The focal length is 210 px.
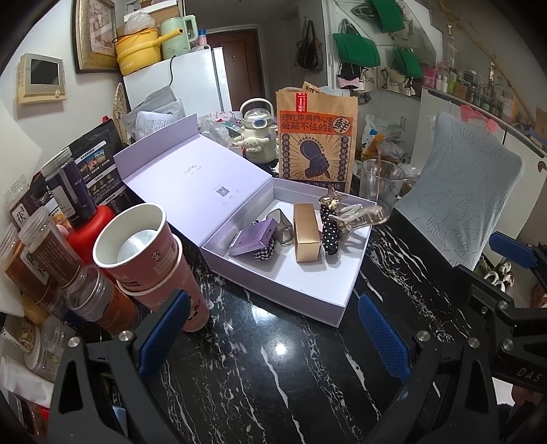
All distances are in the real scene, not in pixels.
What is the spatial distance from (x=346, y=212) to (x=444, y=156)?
68.0 centimetres

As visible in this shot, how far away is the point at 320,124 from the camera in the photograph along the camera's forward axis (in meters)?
0.34

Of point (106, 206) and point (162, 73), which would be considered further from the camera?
point (162, 73)

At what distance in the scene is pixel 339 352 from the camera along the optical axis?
8.89 inches

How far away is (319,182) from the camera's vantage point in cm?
42.1

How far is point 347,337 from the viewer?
239mm

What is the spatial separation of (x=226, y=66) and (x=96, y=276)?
393.2 centimetres

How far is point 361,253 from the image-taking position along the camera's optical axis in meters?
0.33

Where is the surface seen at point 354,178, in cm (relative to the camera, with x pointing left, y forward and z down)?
(-21.6, 51.6, -13.9)

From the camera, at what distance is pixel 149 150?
34.7cm

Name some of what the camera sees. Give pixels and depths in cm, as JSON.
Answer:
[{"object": "black marble table", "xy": [274, 376], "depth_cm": 21.3}, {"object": "purple card", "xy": [253, 237], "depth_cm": 31.0}, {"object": "paper bag", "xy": [316, 143], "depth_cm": 37.2}, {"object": "lilac box", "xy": [291, 290], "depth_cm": 24.4}, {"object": "polka-dot hair clip", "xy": [330, 232], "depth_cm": 32.3}, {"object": "checked scrunchie", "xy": [263, 251], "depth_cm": 31.7}]

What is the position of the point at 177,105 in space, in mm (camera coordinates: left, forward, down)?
(286, 503, -380)

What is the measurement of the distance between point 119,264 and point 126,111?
30.40 inches

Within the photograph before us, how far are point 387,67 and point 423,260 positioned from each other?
94.96 inches

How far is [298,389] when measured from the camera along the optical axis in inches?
7.77

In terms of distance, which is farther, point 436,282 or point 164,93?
point 164,93

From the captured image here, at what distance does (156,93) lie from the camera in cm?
43.9

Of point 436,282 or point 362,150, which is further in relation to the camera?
point 362,150
